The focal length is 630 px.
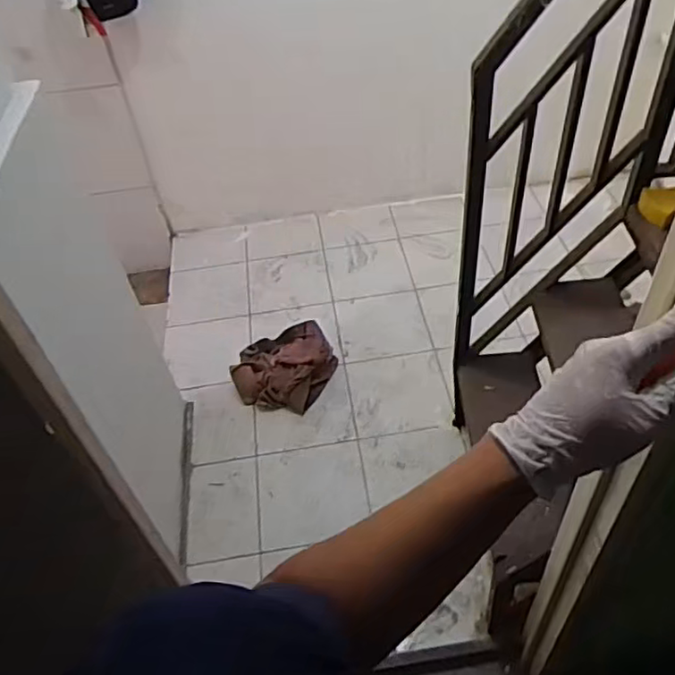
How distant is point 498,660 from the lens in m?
1.39

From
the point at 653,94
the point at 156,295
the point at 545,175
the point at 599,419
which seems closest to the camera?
the point at 599,419

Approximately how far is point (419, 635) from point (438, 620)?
0.180 ft

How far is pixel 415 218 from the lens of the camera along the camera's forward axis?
7.908 feet

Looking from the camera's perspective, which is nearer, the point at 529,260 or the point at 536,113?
the point at 536,113

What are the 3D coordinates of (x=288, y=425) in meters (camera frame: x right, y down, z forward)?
(-0.141, 0.252, 1.827)

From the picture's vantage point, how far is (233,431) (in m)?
2.04

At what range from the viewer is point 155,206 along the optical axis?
7.648ft

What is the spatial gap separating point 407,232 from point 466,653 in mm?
1442

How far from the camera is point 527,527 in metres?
1.30

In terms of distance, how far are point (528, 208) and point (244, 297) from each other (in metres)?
1.08

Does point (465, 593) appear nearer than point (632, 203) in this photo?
No

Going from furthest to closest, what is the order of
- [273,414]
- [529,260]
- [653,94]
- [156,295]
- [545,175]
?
[156,295]
[273,414]
[529,260]
[545,175]
[653,94]

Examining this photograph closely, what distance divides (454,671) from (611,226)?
3.390ft

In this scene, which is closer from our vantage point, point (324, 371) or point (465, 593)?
point (465, 593)

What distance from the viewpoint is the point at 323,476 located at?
1.73m

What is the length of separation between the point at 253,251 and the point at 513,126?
1.30m

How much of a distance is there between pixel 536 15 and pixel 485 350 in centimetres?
80.8

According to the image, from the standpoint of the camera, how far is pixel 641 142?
117.3 centimetres

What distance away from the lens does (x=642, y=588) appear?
123.0 cm

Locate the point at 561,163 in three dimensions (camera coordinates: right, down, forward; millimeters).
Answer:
(431, -335, 1207)

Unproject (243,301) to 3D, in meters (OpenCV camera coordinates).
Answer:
(-0.309, -0.118, 2.095)

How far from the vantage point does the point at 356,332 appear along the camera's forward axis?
2.05 meters
